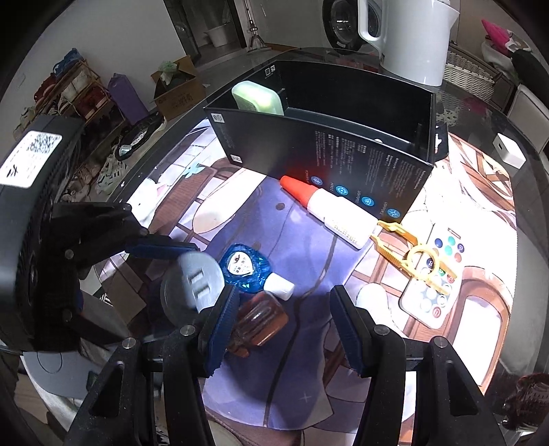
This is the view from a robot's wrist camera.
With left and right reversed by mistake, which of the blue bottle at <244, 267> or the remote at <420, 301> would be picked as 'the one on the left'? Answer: the remote
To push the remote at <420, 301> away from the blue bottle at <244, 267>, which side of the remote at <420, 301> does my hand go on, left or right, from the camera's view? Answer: left
